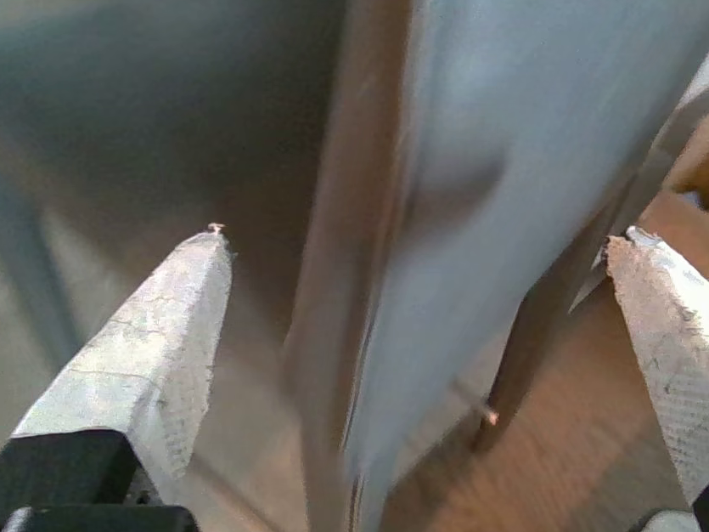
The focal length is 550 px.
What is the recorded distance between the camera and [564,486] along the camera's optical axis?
2.615 ft

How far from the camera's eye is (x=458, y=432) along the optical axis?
2.736 feet

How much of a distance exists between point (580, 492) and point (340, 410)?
730mm

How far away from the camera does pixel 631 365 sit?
97.0cm

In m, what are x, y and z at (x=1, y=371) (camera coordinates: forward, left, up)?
(0.815, 0.517, -0.156)

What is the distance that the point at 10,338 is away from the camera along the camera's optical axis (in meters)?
0.855

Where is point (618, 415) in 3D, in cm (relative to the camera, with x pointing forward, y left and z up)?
(89.9, -44.4, -25.1)

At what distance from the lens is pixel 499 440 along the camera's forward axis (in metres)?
0.836

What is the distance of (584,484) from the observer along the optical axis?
804 mm

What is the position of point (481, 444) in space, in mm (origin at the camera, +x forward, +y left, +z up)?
(821, -194, -272)

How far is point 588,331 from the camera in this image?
3.323 ft

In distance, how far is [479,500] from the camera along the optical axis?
0.764m

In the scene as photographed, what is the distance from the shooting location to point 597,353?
3.220 ft
